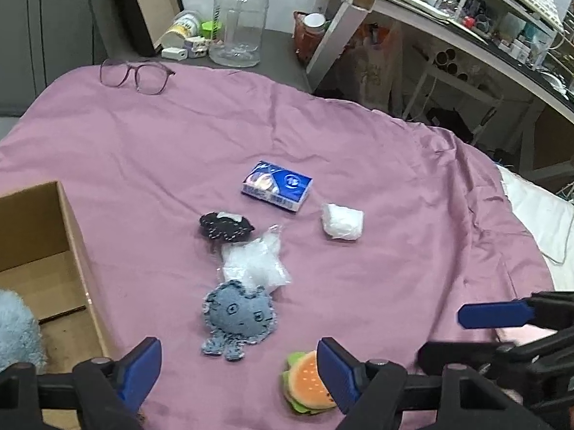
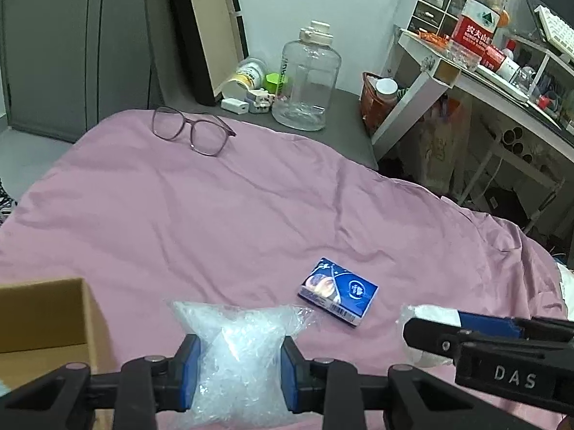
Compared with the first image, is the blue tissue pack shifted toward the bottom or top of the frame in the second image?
bottom
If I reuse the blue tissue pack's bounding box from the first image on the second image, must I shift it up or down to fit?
down
